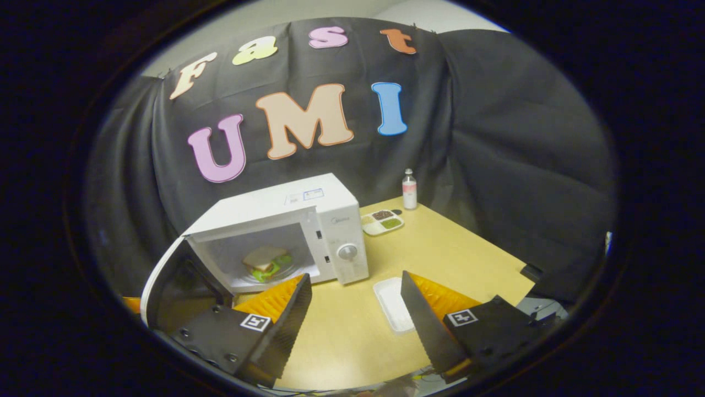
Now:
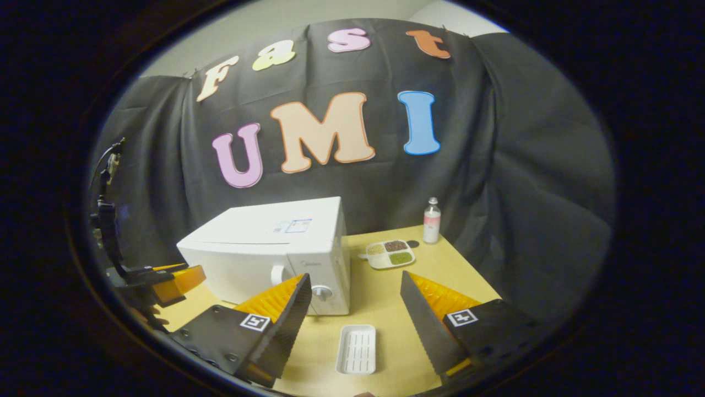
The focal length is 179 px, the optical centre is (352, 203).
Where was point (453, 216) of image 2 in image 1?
[423, 187]
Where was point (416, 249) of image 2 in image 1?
[401, 215]
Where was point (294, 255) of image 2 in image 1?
[325, 214]
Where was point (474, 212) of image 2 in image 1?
[441, 183]
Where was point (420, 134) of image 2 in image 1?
[391, 118]
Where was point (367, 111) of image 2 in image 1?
[345, 99]
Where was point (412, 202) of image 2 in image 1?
[388, 177]
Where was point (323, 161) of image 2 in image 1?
[307, 145]
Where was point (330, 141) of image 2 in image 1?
[313, 127]
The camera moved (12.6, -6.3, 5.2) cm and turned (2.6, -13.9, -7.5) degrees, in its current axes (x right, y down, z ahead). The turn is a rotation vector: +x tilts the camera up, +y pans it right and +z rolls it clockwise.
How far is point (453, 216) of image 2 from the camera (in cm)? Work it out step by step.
Same point in image 1: (423, 187)
Lens distortion: too large to triangulate
Depth by eye ≈ 74.2 cm
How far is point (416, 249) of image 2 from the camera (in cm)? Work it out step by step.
Same point in image 1: (401, 215)
Lens distortion: too large to triangulate
Depth by eye ≈ 59.4 cm
